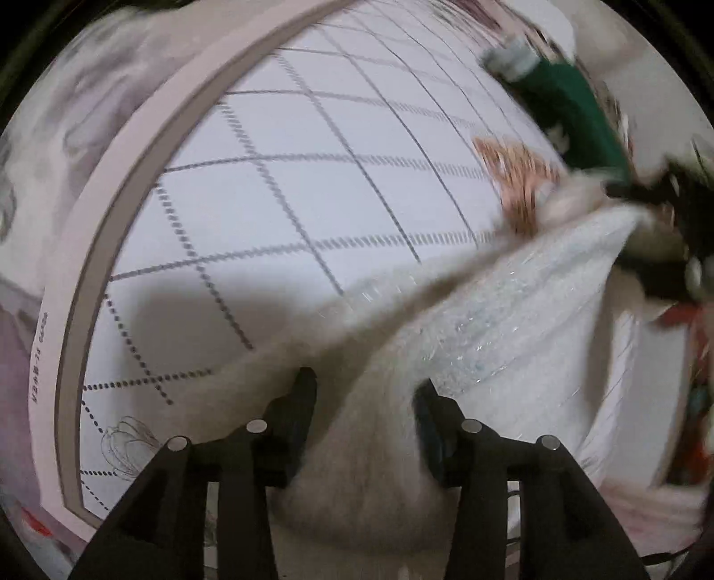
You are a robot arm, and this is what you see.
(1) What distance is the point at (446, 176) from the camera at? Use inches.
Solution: 7.2in
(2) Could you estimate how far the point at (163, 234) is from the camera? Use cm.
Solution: 11.2cm
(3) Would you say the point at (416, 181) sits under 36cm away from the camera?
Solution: yep
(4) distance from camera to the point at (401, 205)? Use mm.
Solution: 166mm
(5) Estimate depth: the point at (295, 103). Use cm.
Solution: 14.3cm
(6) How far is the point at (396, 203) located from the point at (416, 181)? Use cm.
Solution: 2.7cm
